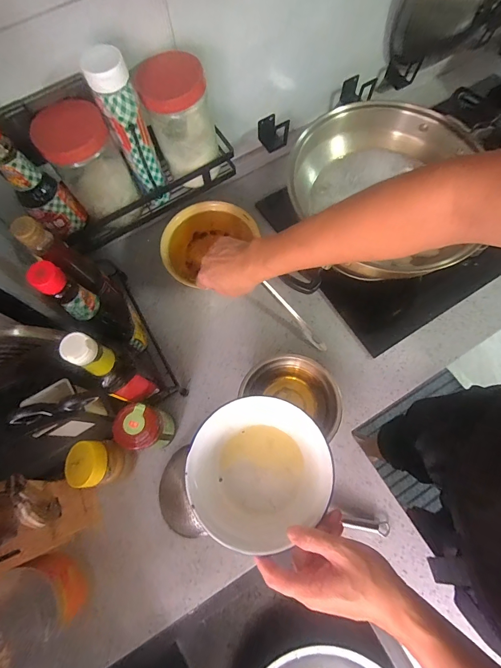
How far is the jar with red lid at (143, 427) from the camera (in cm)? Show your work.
Edge pixels: (111, 427), (175, 426)
Physical size ≈ 10.2 cm
Size in the image = √((175 − 111)² + (427 − 426)²) = 64 px
Focal length ≈ 340 px
Distance = focal length × physical size ÷ size in the image = 340 × 10.2 ÷ 64 = 54.2 cm
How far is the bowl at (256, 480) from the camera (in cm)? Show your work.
Edge pixels: (258, 395), (258, 556)
Physical size ≈ 20.7 cm
Size in the image = 556 − 395 = 161 px
Distance = focal length × physical size ÷ size in the image = 340 × 20.7 ÷ 161 = 43.7 cm
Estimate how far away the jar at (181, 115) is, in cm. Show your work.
Edge pixels: (158, 53), (205, 164)
Physical size ≈ 19.2 cm
Size in the image = √((205 − 158)² + (164 − 53)²) = 121 px
Distance = focal length × physical size ÷ size in the image = 340 × 19.2 ÷ 121 = 54.0 cm
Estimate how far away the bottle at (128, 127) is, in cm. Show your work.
Edge pixels: (93, 46), (156, 189)
Physical size ≈ 23.5 cm
Size in the image = √((156 − 93)² + (189 − 46)²) = 156 px
Distance = focal length × physical size ÷ size in the image = 340 × 23.5 ÷ 156 = 51.2 cm
